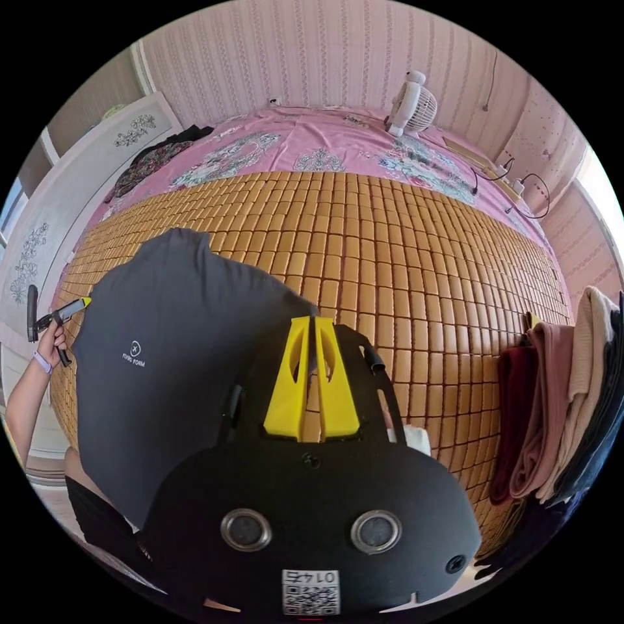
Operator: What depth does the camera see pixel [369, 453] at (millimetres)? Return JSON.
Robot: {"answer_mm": 44}
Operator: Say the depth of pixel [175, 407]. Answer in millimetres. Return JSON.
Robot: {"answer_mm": 185}
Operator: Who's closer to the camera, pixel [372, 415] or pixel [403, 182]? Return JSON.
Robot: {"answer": "pixel [372, 415]"}
